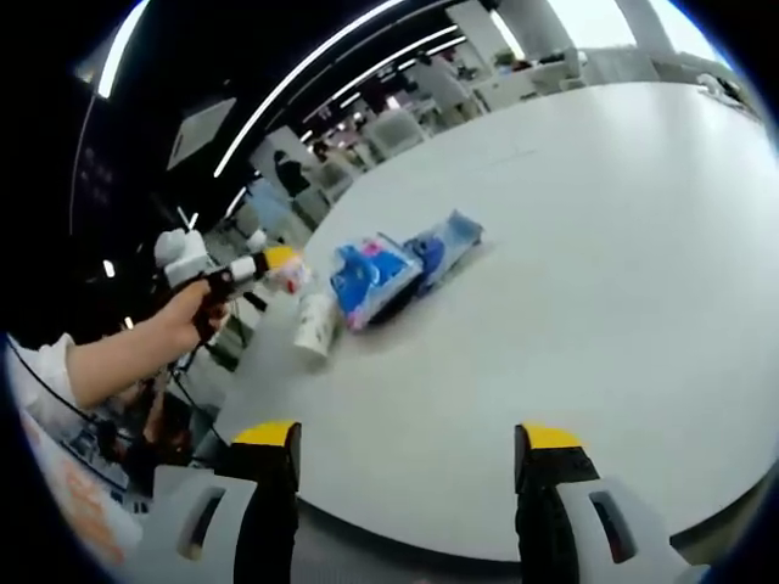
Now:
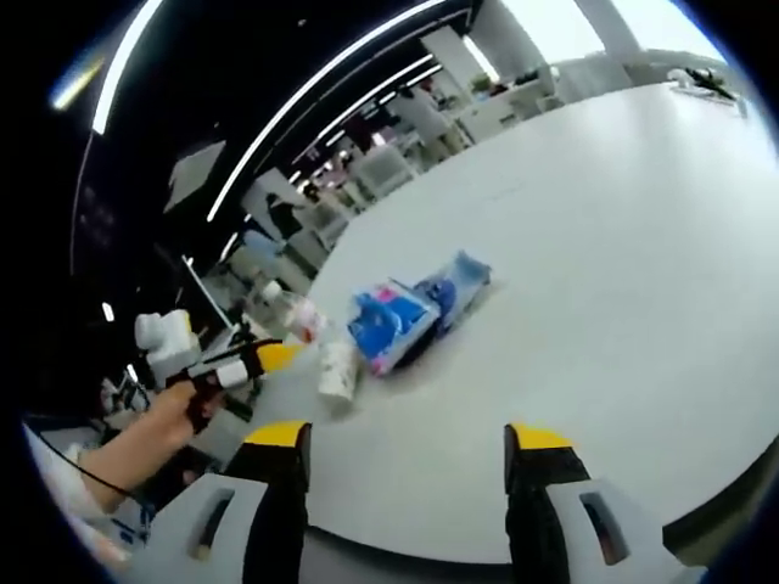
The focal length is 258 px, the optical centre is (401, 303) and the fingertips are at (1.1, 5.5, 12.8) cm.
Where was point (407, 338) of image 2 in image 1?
[383, 291]
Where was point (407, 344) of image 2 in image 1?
[383, 299]
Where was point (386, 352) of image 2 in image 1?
[362, 306]
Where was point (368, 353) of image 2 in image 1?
[346, 308]
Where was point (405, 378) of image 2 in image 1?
[381, 336]
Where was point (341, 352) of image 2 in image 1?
[320, 305]
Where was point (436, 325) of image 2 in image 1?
[417, 282]
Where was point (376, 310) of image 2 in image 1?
[358, 263]
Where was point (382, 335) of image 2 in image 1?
[361, 288]
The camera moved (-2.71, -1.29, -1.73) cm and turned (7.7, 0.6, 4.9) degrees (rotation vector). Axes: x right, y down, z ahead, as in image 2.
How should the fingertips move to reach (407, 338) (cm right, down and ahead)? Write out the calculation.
In image 1: (383, 291)
Lens distortion: small
Corrected for the turn = (383, 291) rotated by (-7.7, -0.6, -4.9) degrees = (381, 327)
Shift in x = 381 − 407 = -26 px
Pixels from centre = 381 − 401 = -20 px
Depth = (focal length × move right − pixels from centre × move ahead) / shift = (258 × (-2.71) − (-20) × (-1.73)) / (-26) = (-699.18 − 34.6) / (-26) = -733.78 / (-26) = 28.2 cm
Right of the camera = (x − centre x) × depth / focal length = (407 − 401) × 28.2 / 258 = 0.7 cm
Down from the camera = (y − centre y) × depth / focal length = (338 − 303) × 28.2 / 258 = 3.8 cm
Offset = (right, down, depth) − fingertips = (0.7, 3.8, 28.2) − (1.1, 5.5, 12.8) = (-0.4, -1.7, 15.4) cm
Between the fingers? no
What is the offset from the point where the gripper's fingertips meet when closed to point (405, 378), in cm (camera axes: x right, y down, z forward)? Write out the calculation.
In image 1: (381, 336)
Lens distortion: small
Corrected for the turn = (381, 336) rotated by (-7.7, -0.6, -4.9) degrees = (382, 374)
Shift in x = 382 − 405 = -23 px
Pixels from centre = 382 − 401 = -19 px
Depth = (focal length × move right − pixels from centre × move ahead) / shift = (258 × (-2.71) − (-19) × (-1.73)) / (-23) = (-699.18 − 32.87) / (-23) = -732.05 / (-23) = 31.8 cm
Right of the camera ≈ 0.6 cm
Down from the camera ≈ 9.6 cm
Offset = (right, down, depth) − fingertips = (0.6, 9.6, 31.8) − (1.1, 5.5, 12.8) = (-0.5, 4.1, 19.0) cm
Between the fingers? no
